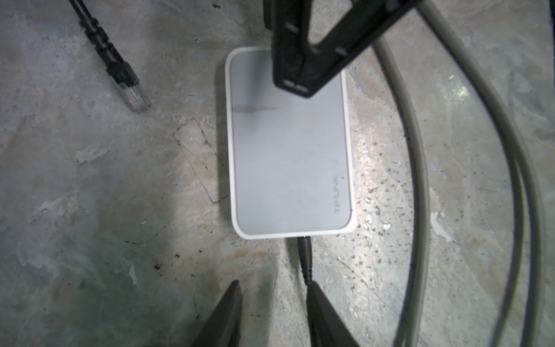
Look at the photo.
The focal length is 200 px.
> To put the plug at (132, 91) on the opposite side of the white switch at (288, 150) in the camera's view, should it be moved left or right?
(a) right
(b) left
a
> If this photo were rotated 90 degrees counterclockwise, would the white switch at (288, 150) be below or above the plug at (132, 91)?
(a) above
(b) below
a
> Ranking the objects by how close they appear to the image's bottom edge, closest first, does the white switch at (288, 150) rank above the plug at (132, 91)?
(a) no
(b) yes
b
